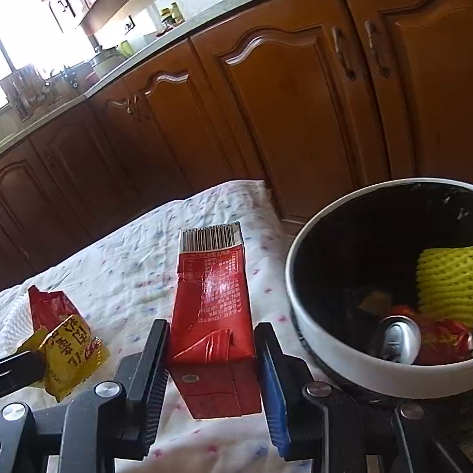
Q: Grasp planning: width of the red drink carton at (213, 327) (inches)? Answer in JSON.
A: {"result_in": 1.2}
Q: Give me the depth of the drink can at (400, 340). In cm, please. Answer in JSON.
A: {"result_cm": 17.3}
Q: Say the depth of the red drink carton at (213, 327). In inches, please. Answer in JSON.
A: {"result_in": 4.4}
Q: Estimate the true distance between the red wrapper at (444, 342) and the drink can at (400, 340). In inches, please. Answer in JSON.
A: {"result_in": 1.8}
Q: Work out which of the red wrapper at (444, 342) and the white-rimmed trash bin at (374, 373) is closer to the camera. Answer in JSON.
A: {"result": "white-rimmed trash bin"}
